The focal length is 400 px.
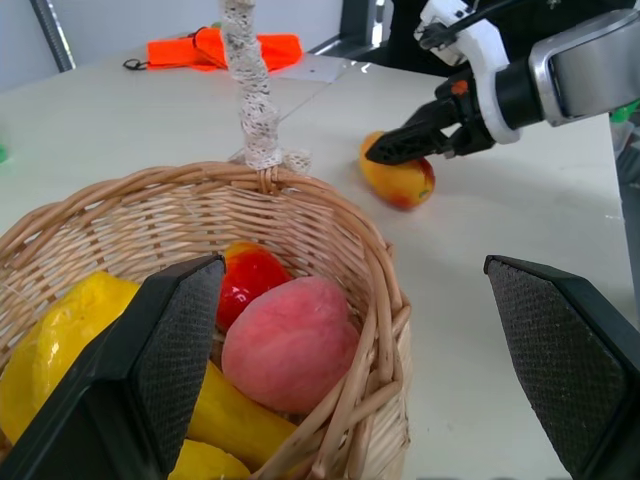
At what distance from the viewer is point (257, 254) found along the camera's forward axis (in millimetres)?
237

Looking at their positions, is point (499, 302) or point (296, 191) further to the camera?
point (296, 191)

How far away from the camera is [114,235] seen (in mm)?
232

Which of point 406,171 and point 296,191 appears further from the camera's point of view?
point 406,171

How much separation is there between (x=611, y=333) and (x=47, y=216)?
0.237 metres

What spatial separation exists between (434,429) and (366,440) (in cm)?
12.1

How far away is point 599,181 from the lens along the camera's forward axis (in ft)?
1.371

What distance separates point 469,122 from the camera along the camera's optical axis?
11.36 inches

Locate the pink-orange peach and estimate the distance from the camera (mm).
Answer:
[289, 342], 175 mm

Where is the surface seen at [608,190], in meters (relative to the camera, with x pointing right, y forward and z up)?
(0.298, 0.405, 0.052)

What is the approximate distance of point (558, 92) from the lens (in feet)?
0.826

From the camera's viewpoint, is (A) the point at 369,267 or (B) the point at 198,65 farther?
(B) the point at 198,65

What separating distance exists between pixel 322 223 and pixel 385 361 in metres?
0.103

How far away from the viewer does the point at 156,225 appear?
244 millimetres

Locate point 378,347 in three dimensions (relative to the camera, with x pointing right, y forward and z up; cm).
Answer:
(1.9, 13.0, -3.5)

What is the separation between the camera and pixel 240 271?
226 mm

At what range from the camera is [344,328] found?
18.3 cm

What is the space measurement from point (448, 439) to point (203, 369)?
0.169m
